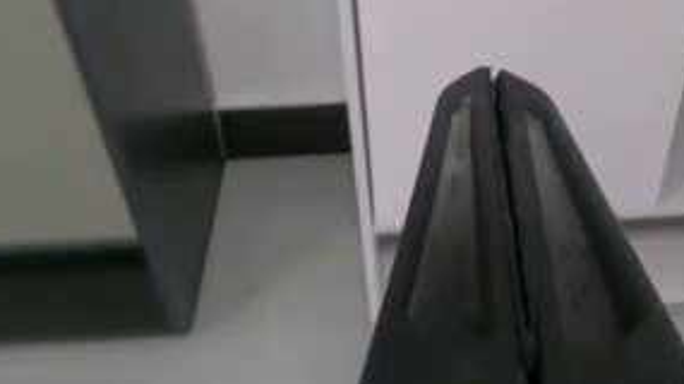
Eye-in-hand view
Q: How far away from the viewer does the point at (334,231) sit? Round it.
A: The depth is 87 cm.
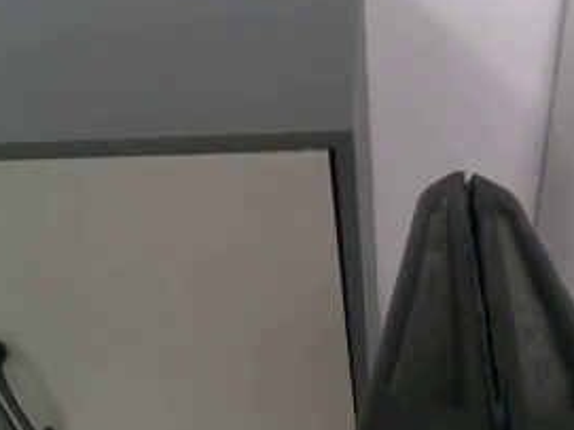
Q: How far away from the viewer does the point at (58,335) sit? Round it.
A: The depth is 45 cm.
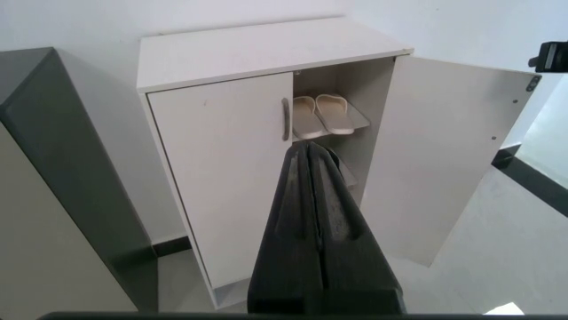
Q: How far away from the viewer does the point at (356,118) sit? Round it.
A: The depth is 74 cm.
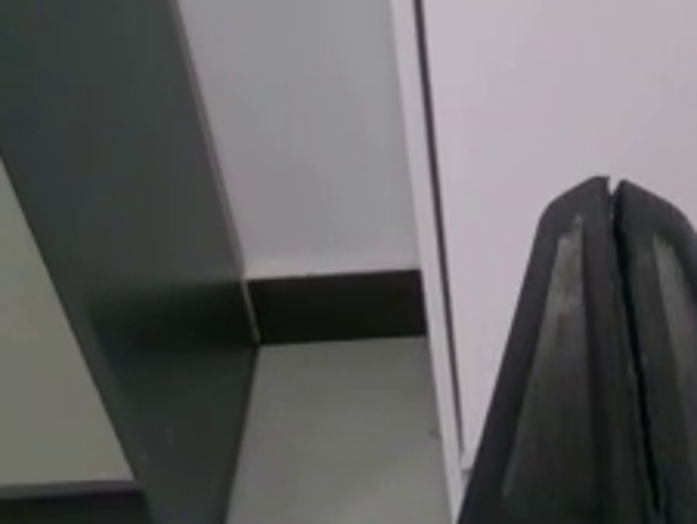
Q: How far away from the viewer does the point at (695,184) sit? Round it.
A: The depth is 48 cm.
